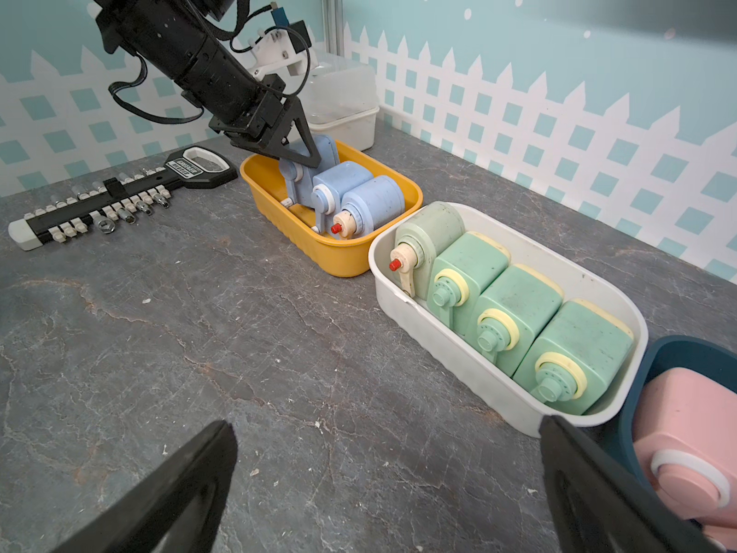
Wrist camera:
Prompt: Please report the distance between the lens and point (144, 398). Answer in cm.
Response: In camera coordinates, point (144, 398) has a depth of 28.6 cm.

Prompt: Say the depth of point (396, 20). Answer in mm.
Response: Measured from the camera, point (396, 20) is 624 mm away.

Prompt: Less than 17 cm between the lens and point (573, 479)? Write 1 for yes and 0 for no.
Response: 1

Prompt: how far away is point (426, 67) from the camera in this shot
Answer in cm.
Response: From where the picture was taken, point (426, 67) is about 61.9 cm away.

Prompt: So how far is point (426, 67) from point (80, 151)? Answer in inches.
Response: The real-world distance between point (426, 67) and point (80, 151) is approximately 25.8 in.

